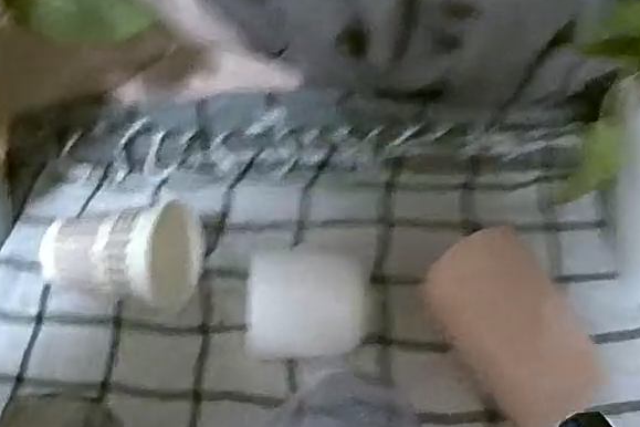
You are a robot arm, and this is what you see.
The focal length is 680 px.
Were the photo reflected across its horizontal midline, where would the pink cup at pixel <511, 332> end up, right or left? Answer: right
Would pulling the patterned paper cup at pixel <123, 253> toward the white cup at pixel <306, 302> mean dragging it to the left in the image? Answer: no
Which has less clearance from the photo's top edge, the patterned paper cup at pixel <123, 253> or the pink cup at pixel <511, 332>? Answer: the patterned paper cup
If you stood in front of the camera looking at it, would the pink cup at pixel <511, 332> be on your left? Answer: yes
